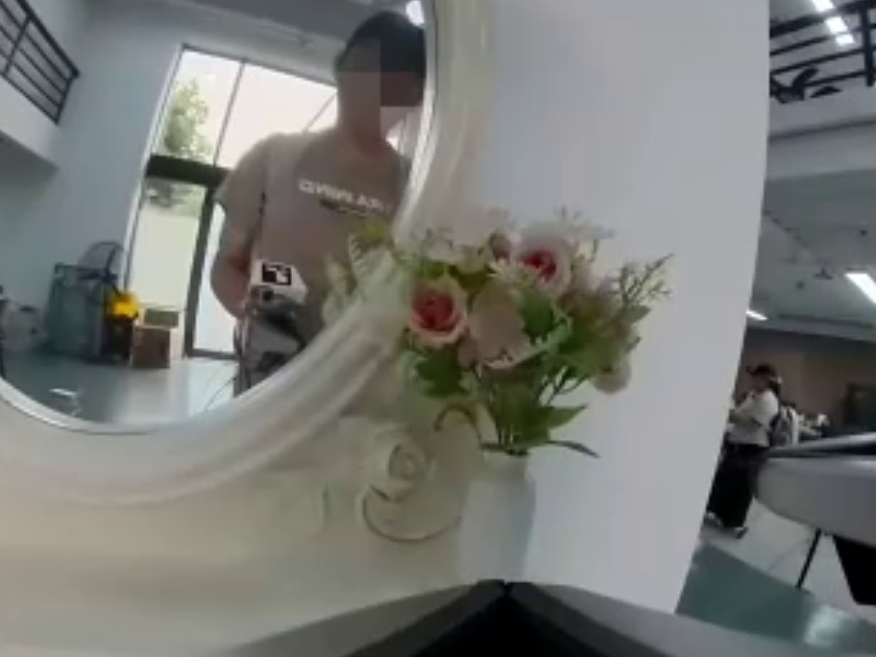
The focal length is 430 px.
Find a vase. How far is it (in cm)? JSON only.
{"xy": [502, 499], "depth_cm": 34.2}
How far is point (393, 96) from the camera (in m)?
0.336
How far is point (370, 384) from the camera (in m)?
0.343
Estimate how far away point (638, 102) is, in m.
0.505
